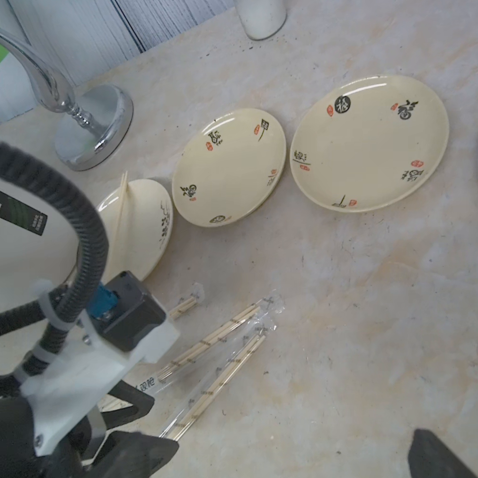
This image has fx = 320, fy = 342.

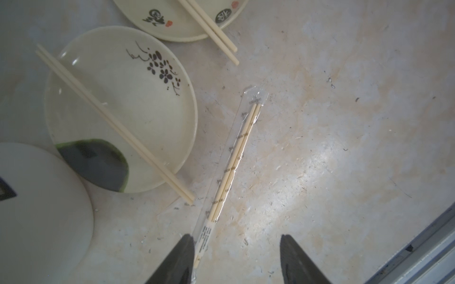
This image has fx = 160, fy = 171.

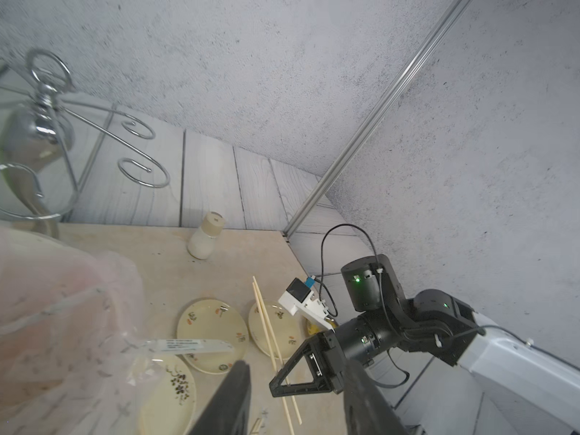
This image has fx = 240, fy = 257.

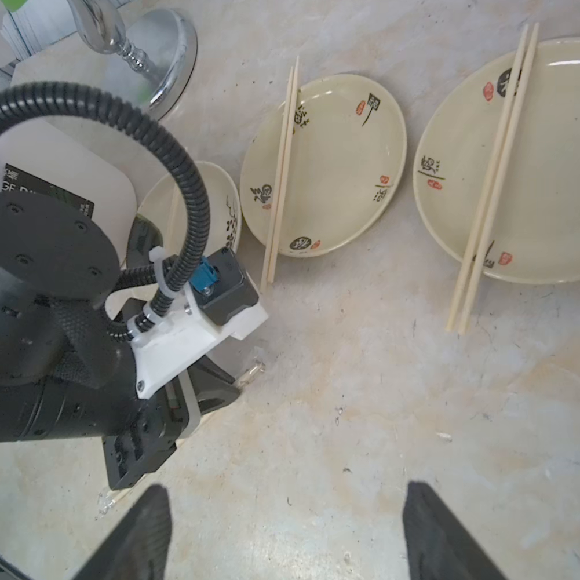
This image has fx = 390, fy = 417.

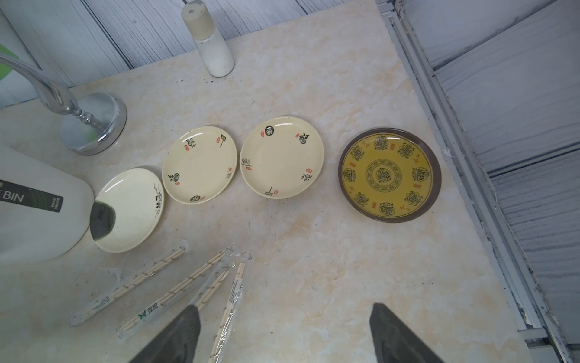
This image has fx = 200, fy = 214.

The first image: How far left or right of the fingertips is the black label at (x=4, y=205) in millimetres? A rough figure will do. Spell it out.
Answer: left by three hundred four millimetres
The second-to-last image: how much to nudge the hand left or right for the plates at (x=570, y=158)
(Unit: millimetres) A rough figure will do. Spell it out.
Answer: right by one hundred seventy-one millimetres
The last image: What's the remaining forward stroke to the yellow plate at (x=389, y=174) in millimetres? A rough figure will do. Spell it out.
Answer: two hundred thirty-nine millimetres
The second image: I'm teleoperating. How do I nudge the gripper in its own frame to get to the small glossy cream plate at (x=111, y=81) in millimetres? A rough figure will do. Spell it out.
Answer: left by one hundred twenty-two millimetres; up by seventy-four millimetres; forward by one hundred eight millimetres
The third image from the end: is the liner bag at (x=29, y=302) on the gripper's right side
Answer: no
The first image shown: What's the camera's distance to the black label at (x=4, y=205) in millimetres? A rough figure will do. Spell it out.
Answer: three hundred forty-seven millimetres
